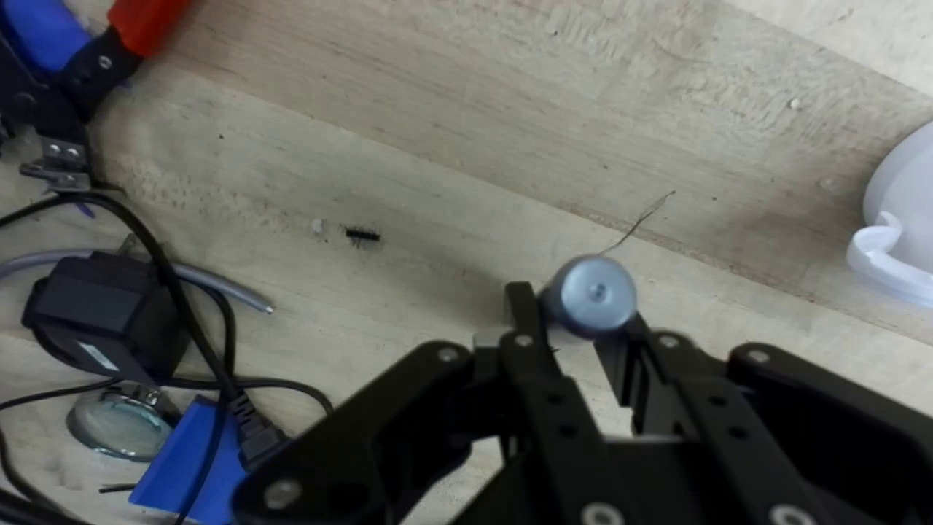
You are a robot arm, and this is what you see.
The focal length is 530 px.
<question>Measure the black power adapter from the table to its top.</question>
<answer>About 52mm.</answer>
